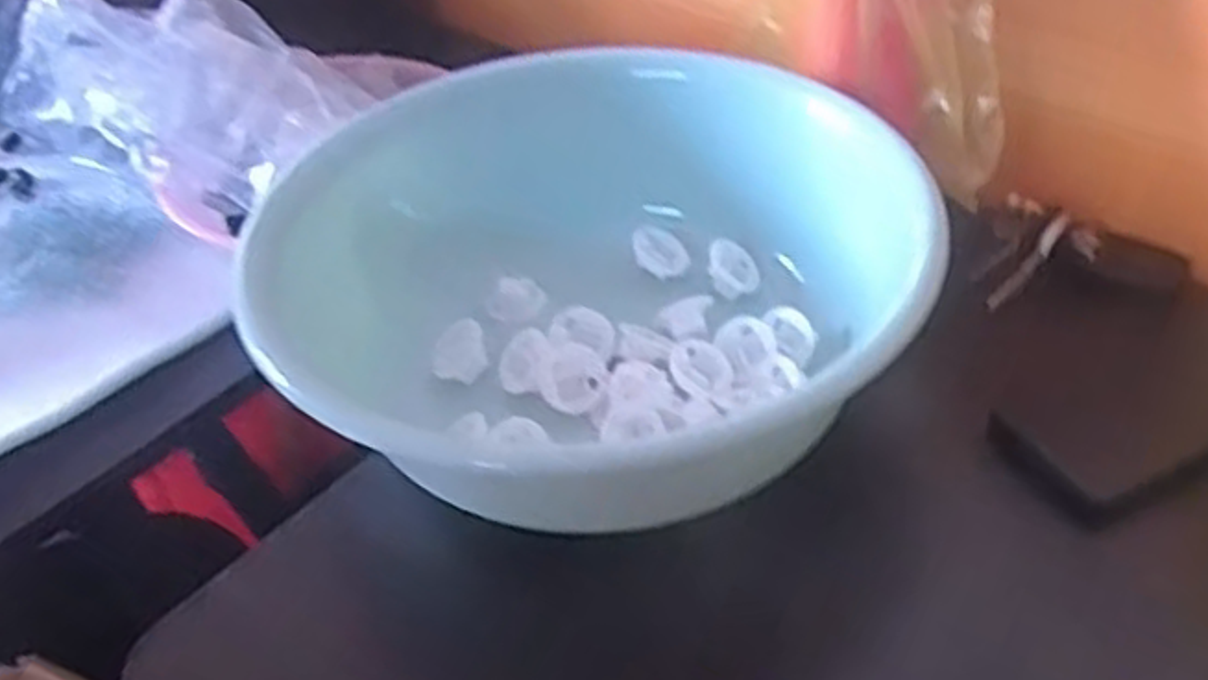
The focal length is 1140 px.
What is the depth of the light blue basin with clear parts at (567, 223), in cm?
52.1
